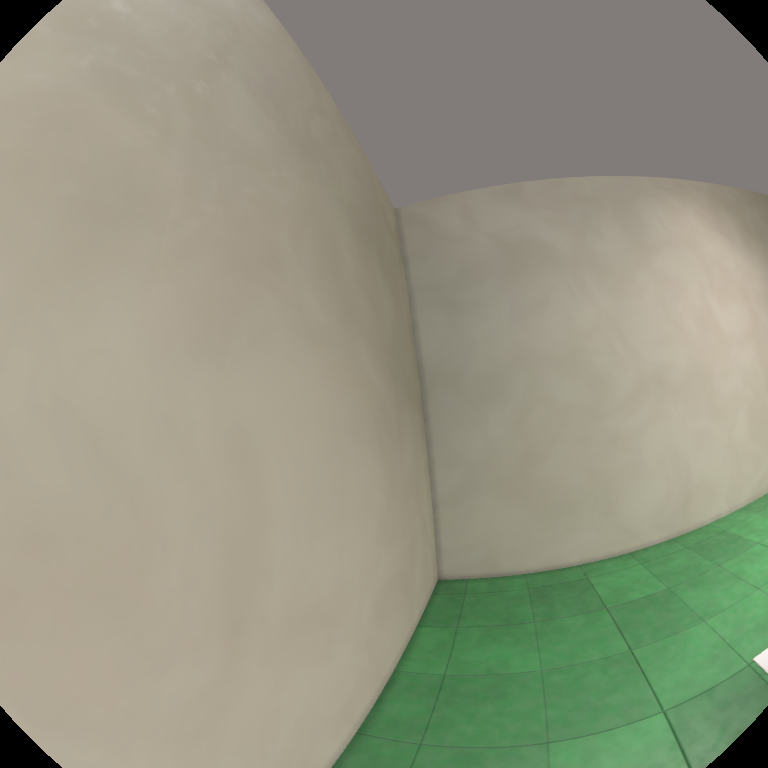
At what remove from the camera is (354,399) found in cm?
83.9

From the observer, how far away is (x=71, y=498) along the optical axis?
16.1 cm

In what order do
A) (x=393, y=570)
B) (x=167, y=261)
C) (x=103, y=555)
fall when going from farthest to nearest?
(x=393, y=570), (x=167, y=261), (x=103, y=555)

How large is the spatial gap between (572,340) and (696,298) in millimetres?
1072

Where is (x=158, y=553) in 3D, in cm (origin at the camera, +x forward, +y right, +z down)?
(23.9, -25.8, 19.4)

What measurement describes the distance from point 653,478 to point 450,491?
120.6cm

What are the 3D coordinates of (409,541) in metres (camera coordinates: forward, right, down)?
(1.097, 0.102, 0.633)

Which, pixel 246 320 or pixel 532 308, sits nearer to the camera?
pixel 246 320

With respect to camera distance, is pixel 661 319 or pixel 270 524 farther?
pixel 661 319

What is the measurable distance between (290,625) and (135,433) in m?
0.416

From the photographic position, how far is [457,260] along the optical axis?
1.754 m

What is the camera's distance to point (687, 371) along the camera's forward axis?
3.744 feet

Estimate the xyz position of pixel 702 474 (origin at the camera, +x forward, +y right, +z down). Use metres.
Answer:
(1.003, 1.881, 0.534)

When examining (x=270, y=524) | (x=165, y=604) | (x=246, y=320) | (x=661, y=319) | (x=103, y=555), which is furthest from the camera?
(x=661, y=319)

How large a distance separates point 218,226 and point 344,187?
0.818m

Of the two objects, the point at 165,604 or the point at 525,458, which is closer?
the point at 165,604

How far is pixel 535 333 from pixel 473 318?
0.370m

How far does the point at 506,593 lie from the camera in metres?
1.154

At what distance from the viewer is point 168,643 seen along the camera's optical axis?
0.637 feet

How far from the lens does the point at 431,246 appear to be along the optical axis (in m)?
1.832

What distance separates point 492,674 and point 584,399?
1.362 meters

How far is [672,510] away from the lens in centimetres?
105.2

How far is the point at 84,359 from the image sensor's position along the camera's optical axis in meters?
0.200
